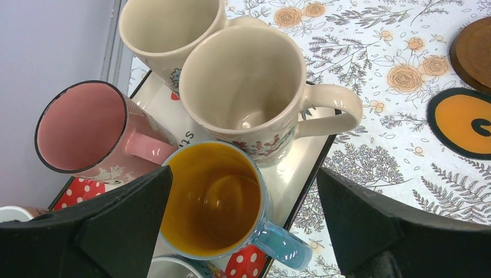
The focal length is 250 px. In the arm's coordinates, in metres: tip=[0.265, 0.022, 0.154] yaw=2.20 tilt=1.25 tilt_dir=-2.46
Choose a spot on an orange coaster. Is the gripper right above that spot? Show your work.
Orange coaster: pixel (459, 107)
Spot straight below the gripper: (264, 203)
Offset right in the picture ≈ 0.228 m
Offset up in the picture ≈ 0.102 m
Picture right, in the arm's axes = (cos(yaw), sin(yaw)) = (cos(2.20), sin(2.20)) = (-0.589, 0.808)
Picture up, in the arm's axes = (-sin(yaw), cos(yaw)) = (-0.808, -0.589)
Move = offset right × picture right + offset up × picture up = 0.228 × (-0.589, 0.808) + 0.102 × (-0.808, -0.589) = (-0.217, 0.124) m
New position = tip + move = (0.265, 0.022) + (-0.217, 0.124) = (0.048, 0.146) m
Distance to move = √((-0.217)² + 0.124²) = 0.250 m
Lined up (within 0.02 m)? 0.250 ≥ 0.02, so no
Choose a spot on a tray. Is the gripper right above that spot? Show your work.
Tray: pixel (289, 176)
Spot straight below the gripper: (264, 203)
Offset right in the picture ≈ 0.029 m
Offset up in the picture ≈ 0.028 m
Picture right, in the arm's axes = (cos(yaw), sin(yaw)) = (cos(2.20), sin(2.20)) = (-0.589, 0.808)
Picture up, in the arm's axes = (-sin(yaw), cos(yaw)) = (-0.808, -0.589)
Move = offset right × picture right + offset up × picture up = 0.029 × (-0.589, 0.808) + 0.028 × (-0.808, -0.589) = (-0.040, 0.007) m
New position = tip + move = (0.265, 0.022) + (-0.040, 0.007) = (0.225, 0.029) m
Distance to move = √((-0.040)² + 0.007²) = 0.041 m
Lined up (within 0.02 m)? 0.041 ≥ 0.02, so no
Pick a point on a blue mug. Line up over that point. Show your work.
Blue mug: pixel (219, 208)
Spot straight below the gripper: (264, 203)
Offset right in the picture ≈ -0.050 m
Offset up in the picture ≈ -0.006 m
Picture right, in the arm's axes = (cos(yaw), sin(yaw)) = (cos(2.20), sin(2.20)) = (-0.589, 0.808)
Picture up, in the arm's axes = (-sin(yaw), cos(yaw)) = (-0.808, -0.589)
Move = offset right × picture right + offset up × picture up = -0.050 × (-0.589, 0.808) + (-0.006) × (-0.808, -0.589) = (0.034, -0.037) m
New position = tip + move = (0.265, 0.022) + (0.034, -0.037) = (0.299, -0.015) m
Distance to move = √(0.034² + (-0.037)²) = 0.050 m
Already lined up (within 0.02 m)? 0.050 ≥ 0.02, so no
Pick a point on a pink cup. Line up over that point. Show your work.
Pink cup: pixel (103, 143)
Spot straight below the gripper: (264, 203)
Offset right in the picture ≈ -0.160 m
Offset up in the picture ≈ 0.056 m
Picture right, in the arm's axes = (cos(yaw), sin(yaw)) = (cos(2.20), sin(2.20)) = (-0.589, 0.808)
Picture up, in the arm's axes = (-sin(yaw), cos(yaw)) = (-0.808, -0.589)
Move = offset right × picture right + offset up × picture up = -0.160 × (-0.589, 0.808) + 0.056 × (-0.808, -0.589) = (0.049, -0.162) m
New position = tip + move = (0.265, 0.022) + (0.049, -0.162) = (0.314, -0.140) m
Distance to move = √(0.049² + (-0.162)²) = 0.169 m
Already lined up (within 0.02 m)? 0.169 ≥ 0.02, so no
